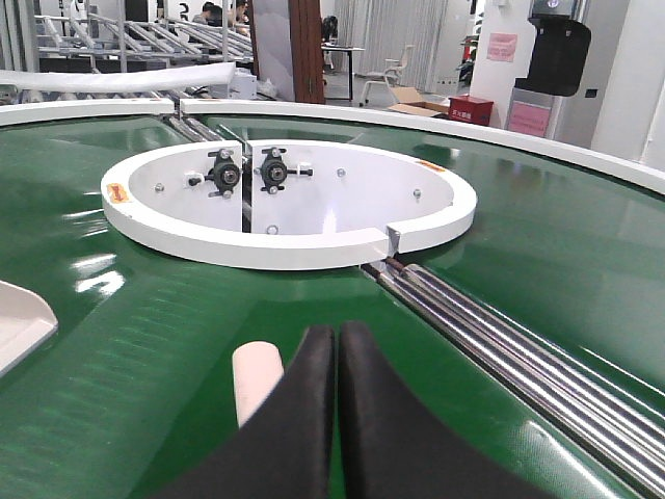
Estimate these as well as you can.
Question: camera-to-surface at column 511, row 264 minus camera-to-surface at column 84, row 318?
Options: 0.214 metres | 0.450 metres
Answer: 0.214 metres

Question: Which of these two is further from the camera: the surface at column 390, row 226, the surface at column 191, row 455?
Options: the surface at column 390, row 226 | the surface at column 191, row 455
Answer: the surface at column 390, row 226

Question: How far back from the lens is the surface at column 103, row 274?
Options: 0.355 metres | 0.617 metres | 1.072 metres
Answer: 0.617 metres

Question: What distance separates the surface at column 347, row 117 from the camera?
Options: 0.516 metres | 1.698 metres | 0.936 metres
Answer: 1.698 metres

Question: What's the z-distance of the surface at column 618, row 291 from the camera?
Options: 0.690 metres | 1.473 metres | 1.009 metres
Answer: 0.690 metres

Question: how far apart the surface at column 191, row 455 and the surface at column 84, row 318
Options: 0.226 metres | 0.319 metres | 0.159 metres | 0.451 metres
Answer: 0.226 metres

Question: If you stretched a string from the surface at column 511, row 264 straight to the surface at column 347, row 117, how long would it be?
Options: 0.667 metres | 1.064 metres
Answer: 1.064 metres

